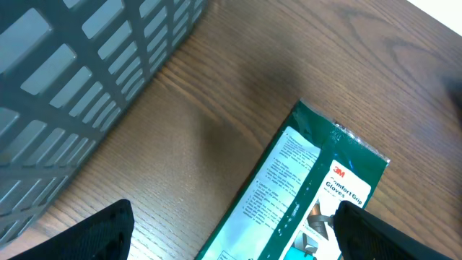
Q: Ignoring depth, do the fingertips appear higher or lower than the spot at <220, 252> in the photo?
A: Higher.
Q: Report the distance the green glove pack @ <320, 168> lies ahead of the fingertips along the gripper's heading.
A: 16.1 cm.
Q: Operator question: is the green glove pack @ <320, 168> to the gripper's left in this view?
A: No.
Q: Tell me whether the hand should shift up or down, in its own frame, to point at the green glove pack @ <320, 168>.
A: Down.
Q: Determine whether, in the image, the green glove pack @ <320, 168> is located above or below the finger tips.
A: Above.
